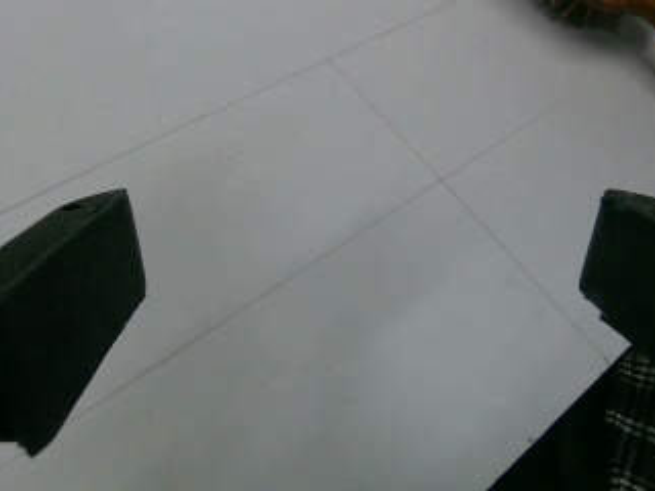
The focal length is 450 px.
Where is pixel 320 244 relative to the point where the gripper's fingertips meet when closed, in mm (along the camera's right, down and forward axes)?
(-9, 4, 87)

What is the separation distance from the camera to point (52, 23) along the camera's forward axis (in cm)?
23.5

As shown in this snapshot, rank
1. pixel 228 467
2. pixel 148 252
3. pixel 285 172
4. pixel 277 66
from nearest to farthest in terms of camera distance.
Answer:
pixel 228 467 < pixel 148 252 < pixel 285 172 < pixel 277 66

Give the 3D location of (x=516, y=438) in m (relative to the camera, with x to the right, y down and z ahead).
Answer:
(0.072, 0.074, 0.167)

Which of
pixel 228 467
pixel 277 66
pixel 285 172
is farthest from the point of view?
pixel 277 66

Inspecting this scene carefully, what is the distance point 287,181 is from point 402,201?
54mm

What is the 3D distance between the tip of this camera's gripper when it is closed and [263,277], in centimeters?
8.7

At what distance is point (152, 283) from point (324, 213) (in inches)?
3.08

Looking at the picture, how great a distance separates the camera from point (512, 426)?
0.169 meters

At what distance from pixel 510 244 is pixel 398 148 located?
0.232 feet

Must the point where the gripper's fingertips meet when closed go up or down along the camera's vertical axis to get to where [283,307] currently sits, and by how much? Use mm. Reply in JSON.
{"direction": "down", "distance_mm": 30}

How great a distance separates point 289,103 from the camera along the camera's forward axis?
22.7 centimetres

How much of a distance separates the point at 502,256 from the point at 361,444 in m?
0.103

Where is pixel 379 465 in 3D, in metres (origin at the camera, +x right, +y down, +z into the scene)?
(0.019, 0.079, 0.159)

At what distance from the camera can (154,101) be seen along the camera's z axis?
22.0 centimetres

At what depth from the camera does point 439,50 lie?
0.828 ft

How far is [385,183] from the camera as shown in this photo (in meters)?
0.211

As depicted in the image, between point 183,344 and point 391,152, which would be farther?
point 391,152

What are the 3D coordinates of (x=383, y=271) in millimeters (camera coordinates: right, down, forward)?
(24, 11, 192)

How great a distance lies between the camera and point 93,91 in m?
0.219

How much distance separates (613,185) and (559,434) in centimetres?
12.9

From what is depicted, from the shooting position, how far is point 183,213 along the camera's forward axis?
19.5 cm

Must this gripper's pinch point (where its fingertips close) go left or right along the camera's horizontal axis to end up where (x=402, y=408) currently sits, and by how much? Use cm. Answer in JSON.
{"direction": "right", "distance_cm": 2.2}

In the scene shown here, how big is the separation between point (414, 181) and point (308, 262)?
67mm

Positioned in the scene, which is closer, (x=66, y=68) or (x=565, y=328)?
(x=565, y=328)

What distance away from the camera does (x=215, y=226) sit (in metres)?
0.194

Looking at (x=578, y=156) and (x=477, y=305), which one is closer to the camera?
(x=477, y=305)
